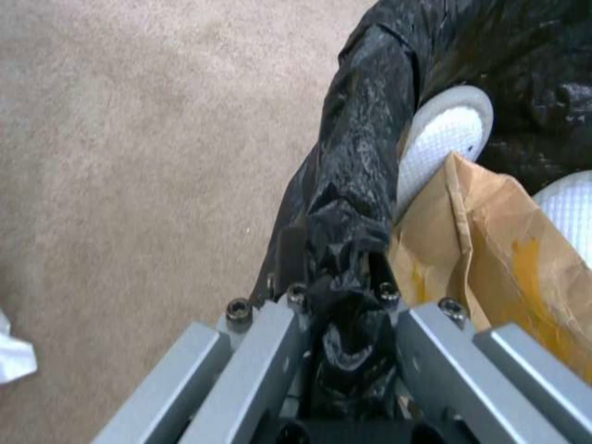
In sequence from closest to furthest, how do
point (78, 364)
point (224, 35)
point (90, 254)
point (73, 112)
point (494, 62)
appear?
point (494, 62) < point (78, 364) < point (90, 254) < point (73, 112) < point (224, 35)

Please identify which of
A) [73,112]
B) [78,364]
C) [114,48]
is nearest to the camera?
[78,364]

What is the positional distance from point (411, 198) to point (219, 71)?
1.875 ft

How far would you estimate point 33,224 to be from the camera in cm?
41.8

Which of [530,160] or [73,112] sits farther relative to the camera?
[73,112]

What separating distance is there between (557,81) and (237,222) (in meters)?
0.431

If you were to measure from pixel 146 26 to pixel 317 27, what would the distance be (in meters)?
0.444

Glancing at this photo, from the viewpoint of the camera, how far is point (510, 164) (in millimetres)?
191

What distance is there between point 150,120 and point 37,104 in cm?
17.2

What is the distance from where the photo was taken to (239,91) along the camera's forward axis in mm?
646

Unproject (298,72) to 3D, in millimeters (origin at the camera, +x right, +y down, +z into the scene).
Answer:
(7, -269, 734)

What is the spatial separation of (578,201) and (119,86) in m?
0.651

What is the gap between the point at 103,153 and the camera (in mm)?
494

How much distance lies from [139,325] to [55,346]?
0.307 ft

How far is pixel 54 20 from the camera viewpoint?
581mm

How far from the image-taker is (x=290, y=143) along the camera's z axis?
0.626m

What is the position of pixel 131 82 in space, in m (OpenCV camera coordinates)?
(-0.313, -0.197, 0.572)

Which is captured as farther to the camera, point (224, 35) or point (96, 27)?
point (224, 35)

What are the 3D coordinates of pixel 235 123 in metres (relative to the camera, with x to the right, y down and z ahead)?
(-0.119, -0.145, 0.605)

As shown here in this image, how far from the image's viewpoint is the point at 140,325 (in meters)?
0.405

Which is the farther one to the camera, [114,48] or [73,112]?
[114,48]

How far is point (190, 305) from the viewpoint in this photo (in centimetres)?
43.4

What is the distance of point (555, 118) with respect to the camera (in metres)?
0.166
